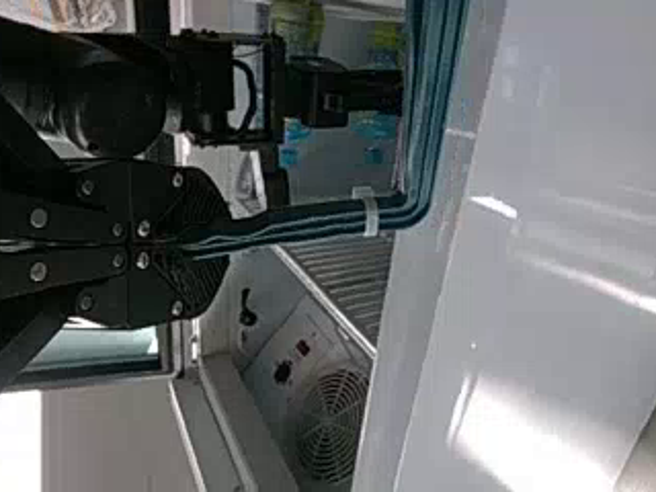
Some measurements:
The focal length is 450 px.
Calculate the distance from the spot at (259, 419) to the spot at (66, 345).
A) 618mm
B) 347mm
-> B) 347mm
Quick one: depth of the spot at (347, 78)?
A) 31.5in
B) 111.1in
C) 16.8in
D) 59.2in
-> C) 16.8in
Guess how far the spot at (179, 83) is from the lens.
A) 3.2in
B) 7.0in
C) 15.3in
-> C) 15.3in
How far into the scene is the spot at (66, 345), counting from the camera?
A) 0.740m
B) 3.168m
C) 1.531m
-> A) 0.740m
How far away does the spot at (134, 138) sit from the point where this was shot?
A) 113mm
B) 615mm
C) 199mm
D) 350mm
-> D) 350mm
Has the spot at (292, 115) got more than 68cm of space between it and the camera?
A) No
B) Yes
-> A) No
